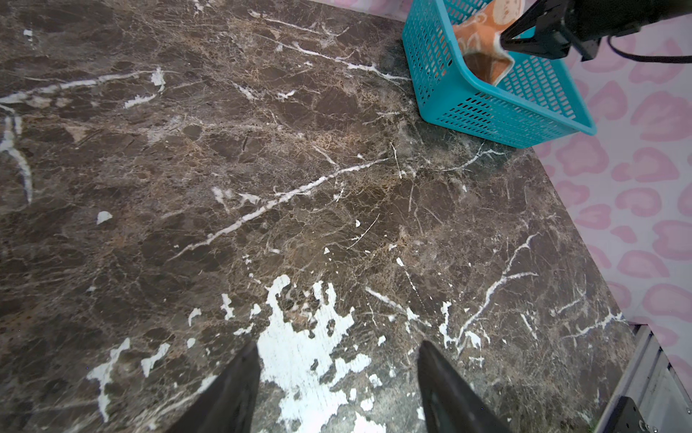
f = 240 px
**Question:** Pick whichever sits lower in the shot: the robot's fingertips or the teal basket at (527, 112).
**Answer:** In the shot, the robot's fingertips appear lower than the teal basket at (527, 112).

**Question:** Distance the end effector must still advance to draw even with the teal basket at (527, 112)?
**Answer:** The teal basket at (527, 112): 0.324 metres.

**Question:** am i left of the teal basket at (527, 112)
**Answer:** Yes

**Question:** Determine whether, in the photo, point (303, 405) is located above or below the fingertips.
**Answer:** In the photo, point (303, 405) is below the fingertips.

